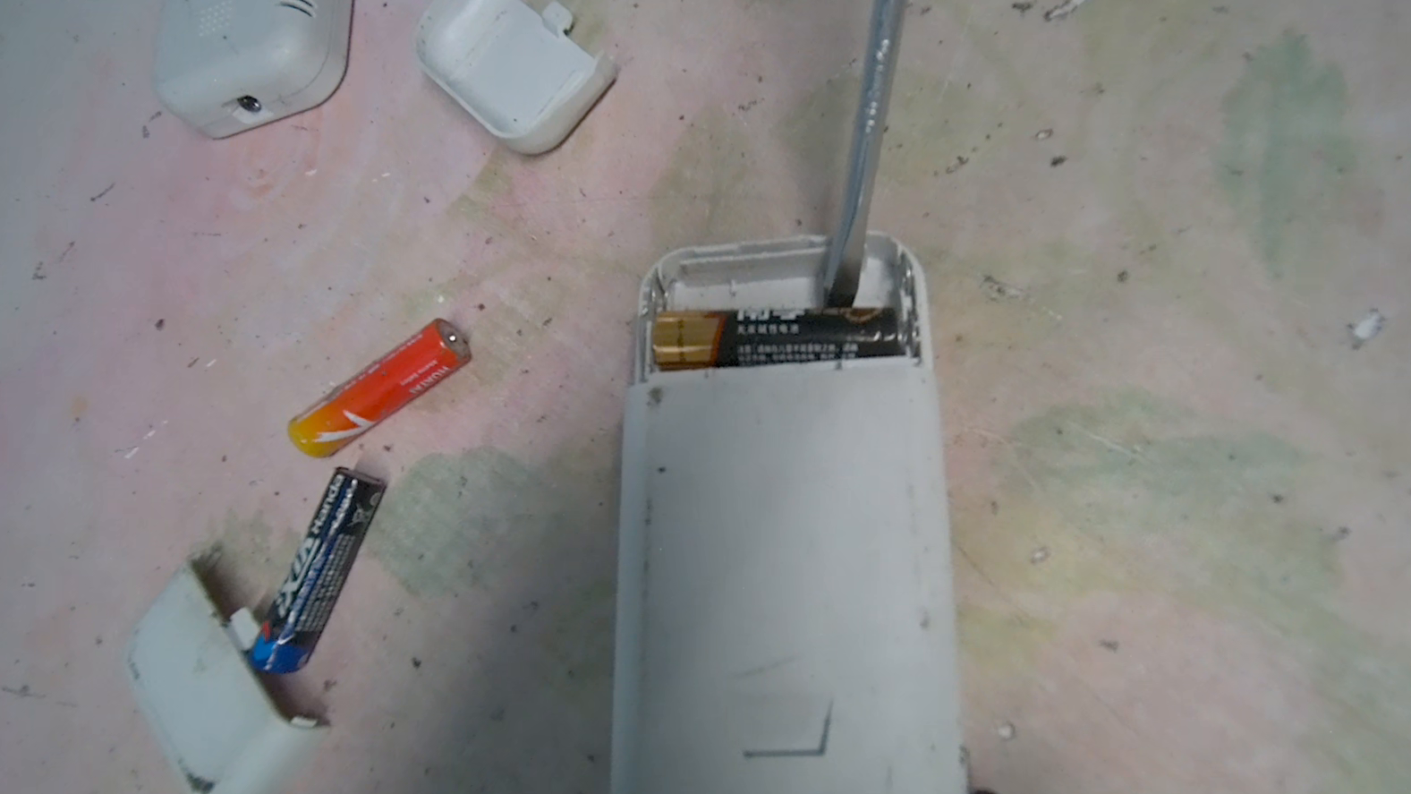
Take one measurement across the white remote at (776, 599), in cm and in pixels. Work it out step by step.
Actual size ~ 5.1 cm
Opposite edges: (617, 600), (952, 598)
Apparent size = sqrt((952 - 617)**2 + (600 - 598)**2) = 335 px
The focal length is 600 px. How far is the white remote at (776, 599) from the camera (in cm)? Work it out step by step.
Distance from the camera = focal length * actual size / apparent size = 600 * 5.1 / 335 = 9.1 cm
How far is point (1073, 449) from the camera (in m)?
0.104
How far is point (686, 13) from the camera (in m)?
0.144
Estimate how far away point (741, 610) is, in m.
0.090
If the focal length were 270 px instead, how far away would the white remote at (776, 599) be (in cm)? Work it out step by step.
Distance from the camera = focal length * actual size / apparent size = 270 * 5.1 / 335 = 4.1 cm
